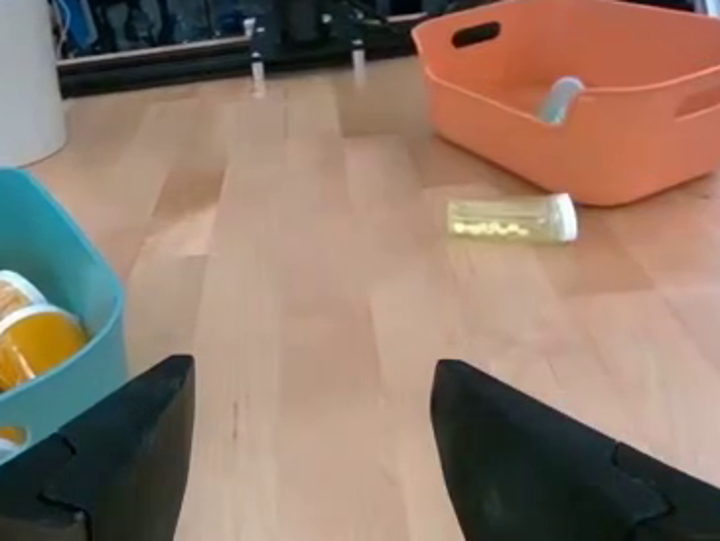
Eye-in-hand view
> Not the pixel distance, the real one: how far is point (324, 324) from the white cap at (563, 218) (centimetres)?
15.2 centimetres
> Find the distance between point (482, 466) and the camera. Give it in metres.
0.089 metres
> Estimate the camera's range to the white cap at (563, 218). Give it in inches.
15.2 inches
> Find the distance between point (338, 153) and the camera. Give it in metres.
0.529 metres
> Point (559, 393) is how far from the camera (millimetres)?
298 millimetres
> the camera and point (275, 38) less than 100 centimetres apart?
yes
